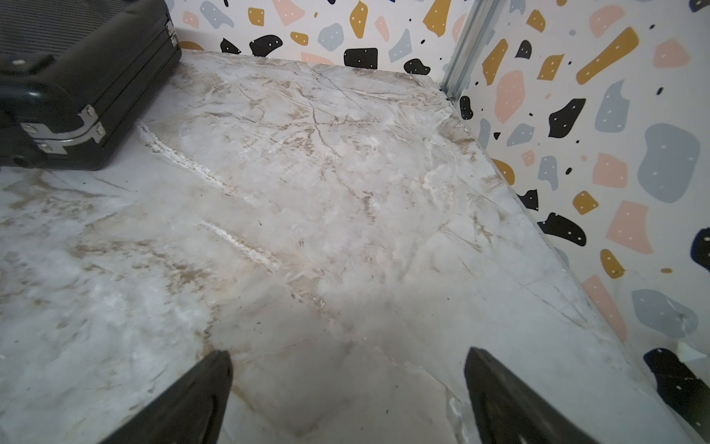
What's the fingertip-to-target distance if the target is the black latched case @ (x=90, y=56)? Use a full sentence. From the end effector fingertips to the black latched case @ (x=90, y=56) it is 26.0 centimetres.
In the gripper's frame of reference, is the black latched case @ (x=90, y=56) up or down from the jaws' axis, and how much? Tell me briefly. Move the gripper 10.7 centimetres up.
